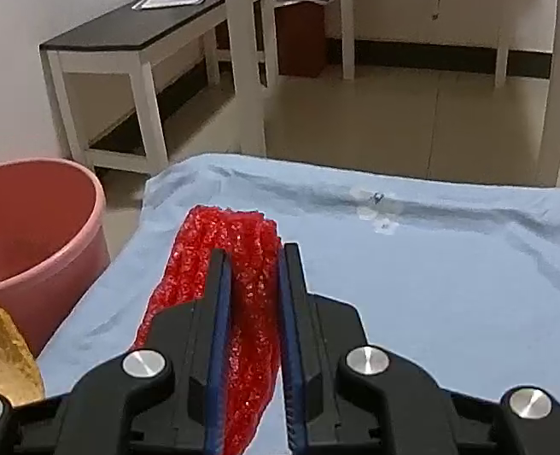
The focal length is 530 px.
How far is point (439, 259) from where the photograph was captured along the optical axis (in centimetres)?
41.1

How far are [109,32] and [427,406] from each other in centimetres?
130.3

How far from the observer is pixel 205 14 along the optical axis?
51.36 inches

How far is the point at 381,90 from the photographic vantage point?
6.139ft

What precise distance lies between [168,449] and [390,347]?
0.30 metres

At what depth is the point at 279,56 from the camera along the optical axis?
1.99 meters

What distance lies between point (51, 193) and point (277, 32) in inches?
62.64

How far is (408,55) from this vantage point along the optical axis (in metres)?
1.99

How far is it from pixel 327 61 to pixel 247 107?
3.887ft

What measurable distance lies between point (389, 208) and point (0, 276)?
441mm

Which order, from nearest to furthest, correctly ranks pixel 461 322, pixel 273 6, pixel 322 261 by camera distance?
1. pixel 461 322
2. pixel 322 261
3. pixel 273 6

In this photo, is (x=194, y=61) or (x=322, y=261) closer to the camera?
(x=322, y=261)

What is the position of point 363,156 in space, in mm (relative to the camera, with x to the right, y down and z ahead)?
(244, -203, 1515)

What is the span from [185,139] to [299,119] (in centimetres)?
38.5

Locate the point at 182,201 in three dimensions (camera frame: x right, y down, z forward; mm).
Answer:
(-91, -24, 485)

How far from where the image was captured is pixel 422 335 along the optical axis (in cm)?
35.5

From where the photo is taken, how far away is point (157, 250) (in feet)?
1.45

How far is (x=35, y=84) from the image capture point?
3.861ft

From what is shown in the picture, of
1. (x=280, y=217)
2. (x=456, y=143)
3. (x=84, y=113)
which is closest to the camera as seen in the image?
(x=280, y=217)

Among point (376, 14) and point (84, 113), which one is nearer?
point (84, 113)

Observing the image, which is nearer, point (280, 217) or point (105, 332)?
point (105, 332)

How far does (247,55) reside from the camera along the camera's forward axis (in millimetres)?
964

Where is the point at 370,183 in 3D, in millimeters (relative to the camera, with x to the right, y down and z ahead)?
(84, -40, 480)
